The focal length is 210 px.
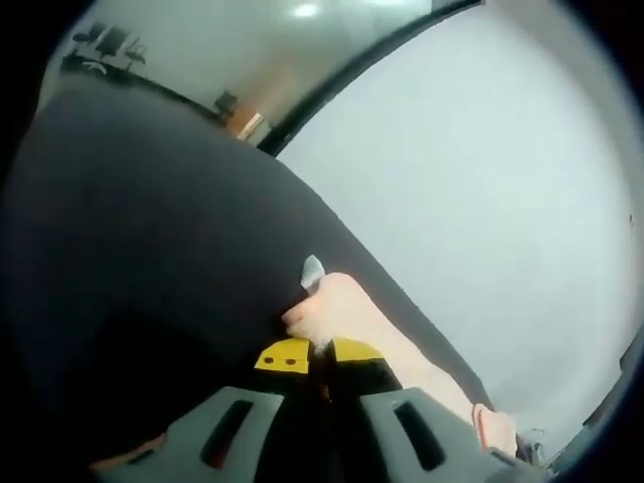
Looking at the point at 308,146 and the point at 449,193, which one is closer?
the point at 449,193

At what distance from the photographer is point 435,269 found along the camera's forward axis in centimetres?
60.4

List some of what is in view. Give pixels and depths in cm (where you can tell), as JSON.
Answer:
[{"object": "small white label", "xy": [314, 269]}, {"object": "table", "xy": [151, 221]}, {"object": "towel", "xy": [347, 312], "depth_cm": 13.9}]

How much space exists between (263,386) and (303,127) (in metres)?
0.78

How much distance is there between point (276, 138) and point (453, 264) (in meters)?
0.72

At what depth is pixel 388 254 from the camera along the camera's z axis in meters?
0.65

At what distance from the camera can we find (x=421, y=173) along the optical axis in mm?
588

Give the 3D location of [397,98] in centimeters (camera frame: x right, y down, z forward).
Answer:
(24.0, -49.2, 57.3)

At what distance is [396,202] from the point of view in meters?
0.62

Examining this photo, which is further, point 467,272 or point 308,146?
point 308,146

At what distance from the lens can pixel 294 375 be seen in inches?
2.95

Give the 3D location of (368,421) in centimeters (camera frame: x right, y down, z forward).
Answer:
(1.2, 5.3, 4.6)

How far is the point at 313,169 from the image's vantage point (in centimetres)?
69.0

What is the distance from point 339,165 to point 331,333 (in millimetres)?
625

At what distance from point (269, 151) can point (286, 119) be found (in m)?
0.13

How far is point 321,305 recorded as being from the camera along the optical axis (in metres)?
0.13

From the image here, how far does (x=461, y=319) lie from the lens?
1.924 feet
